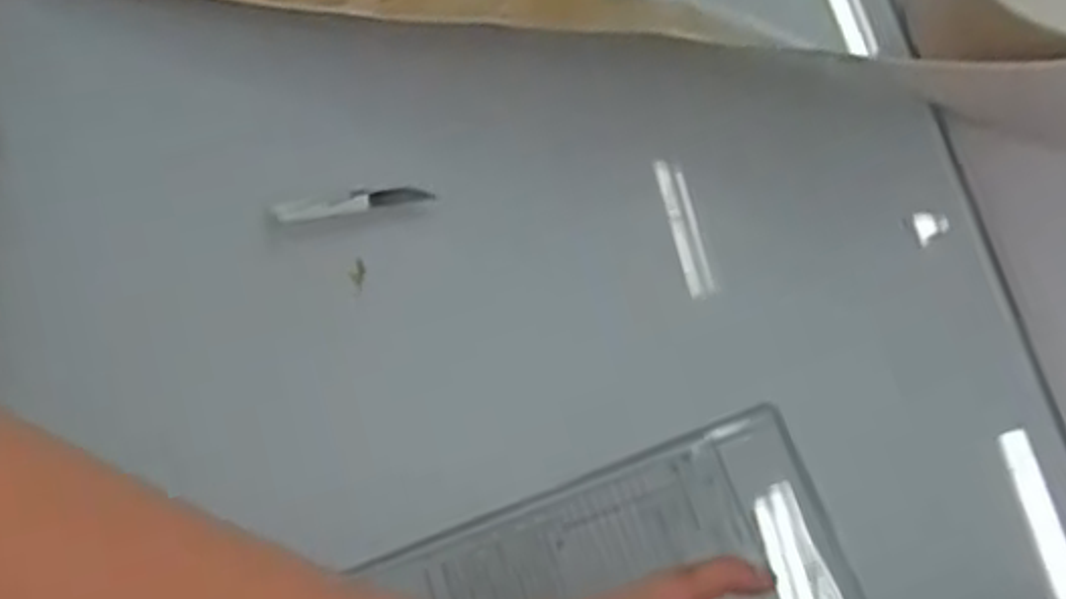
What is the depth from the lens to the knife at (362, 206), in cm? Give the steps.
Opposite edges: (272, 219), (428, 191)
Real span across the line of sight: about 8.1 cm
Span in pixels = sqrt((428 - 272)^2 + (219 - 191)^2) = 158 px
Focal length: about 1220 px
Distance = focal length * real span / span in pixels = 1220 * 8.1 / 158 = 62.5 cm
